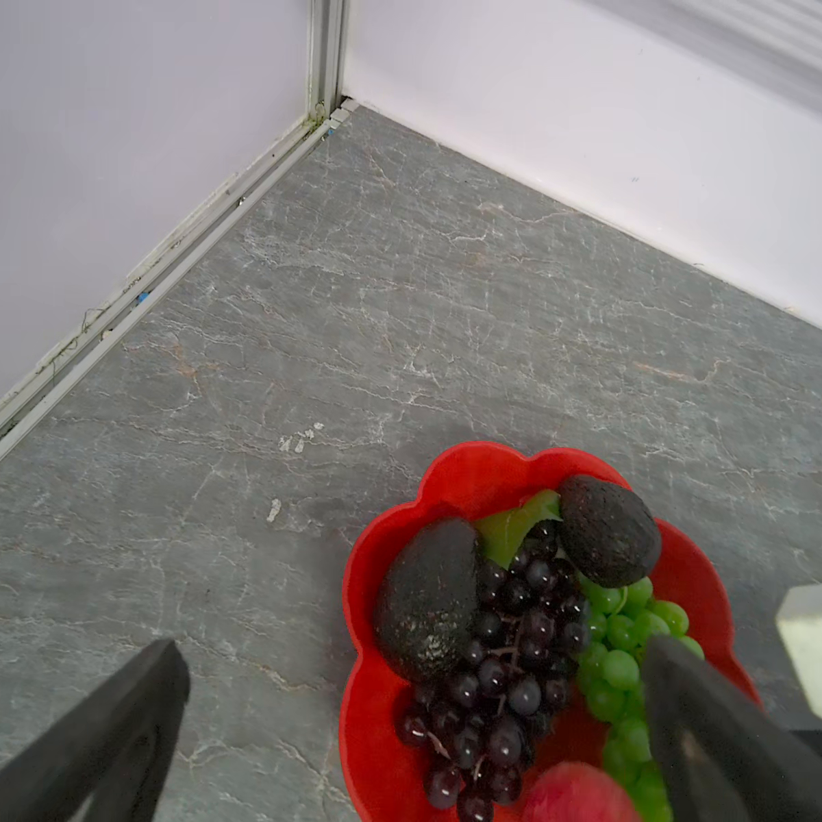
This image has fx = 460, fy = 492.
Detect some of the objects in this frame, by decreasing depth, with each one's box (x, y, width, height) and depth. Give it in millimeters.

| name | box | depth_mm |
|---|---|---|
| red plastic bowl | [339, 442, 421, 380] | 322 |
| green leaf | [474, 489, 87, 79] | 283 |
| green grape bunch | [577, 577, 126, 245] | 281 |
| dark avocado | [558, 475, 104, 113] | 254 |
| dark avocado | [373, 518, 104, 164] | 236 |

